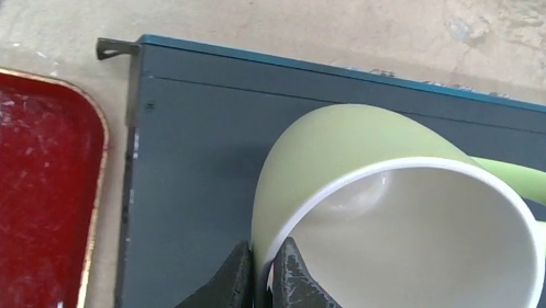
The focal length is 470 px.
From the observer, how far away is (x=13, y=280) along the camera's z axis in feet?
0.836

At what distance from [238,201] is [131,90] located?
3.21 inches

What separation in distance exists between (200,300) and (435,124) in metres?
0.248

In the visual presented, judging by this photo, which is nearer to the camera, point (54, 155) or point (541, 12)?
point (54, 155)

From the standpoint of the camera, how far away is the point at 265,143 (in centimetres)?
26.1

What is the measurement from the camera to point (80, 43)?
260mm

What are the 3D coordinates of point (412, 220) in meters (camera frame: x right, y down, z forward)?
(0.056, 0.027, 0.187)

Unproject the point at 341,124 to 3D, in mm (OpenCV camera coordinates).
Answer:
(21, -9, 147)

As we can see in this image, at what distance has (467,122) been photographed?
0.316 meters

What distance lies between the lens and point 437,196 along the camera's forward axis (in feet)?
0.565

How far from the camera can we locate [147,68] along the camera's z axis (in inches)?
9.18

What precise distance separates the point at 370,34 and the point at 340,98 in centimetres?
8.0

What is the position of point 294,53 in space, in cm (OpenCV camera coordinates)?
(1.5, -6.5, 30.9)

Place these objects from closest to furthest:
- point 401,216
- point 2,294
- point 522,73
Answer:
point 401,216 → point 2,294 → point 522,73

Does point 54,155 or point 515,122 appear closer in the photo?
point 54,155

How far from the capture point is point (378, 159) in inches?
4.63

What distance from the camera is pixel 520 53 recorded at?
38.7cm

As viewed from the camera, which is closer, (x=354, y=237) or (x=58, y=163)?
(x=354, y=237)

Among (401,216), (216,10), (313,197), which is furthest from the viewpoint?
(216,10)

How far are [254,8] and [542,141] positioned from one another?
23.5 cm

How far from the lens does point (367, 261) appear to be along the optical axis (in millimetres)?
190

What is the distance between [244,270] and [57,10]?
0.204 metres

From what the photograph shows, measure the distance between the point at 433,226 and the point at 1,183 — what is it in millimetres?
214
